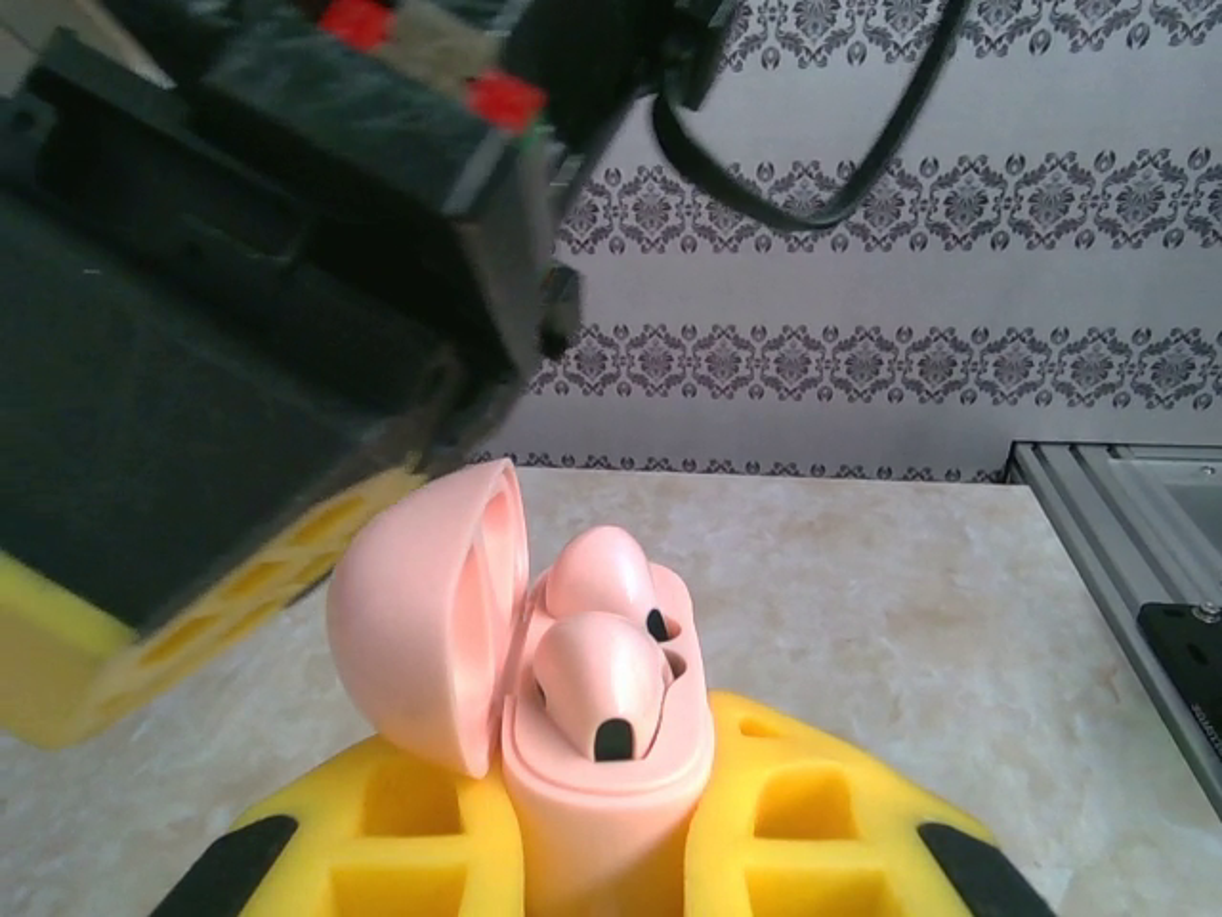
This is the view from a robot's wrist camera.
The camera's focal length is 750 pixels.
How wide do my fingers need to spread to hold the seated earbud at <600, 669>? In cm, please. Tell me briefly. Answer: Probably around 1.2 cm.
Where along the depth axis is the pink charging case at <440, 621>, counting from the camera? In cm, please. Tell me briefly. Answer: Maybe 6.3 cm.
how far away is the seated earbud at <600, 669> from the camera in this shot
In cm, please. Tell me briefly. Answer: Roughly 6.7 cm.
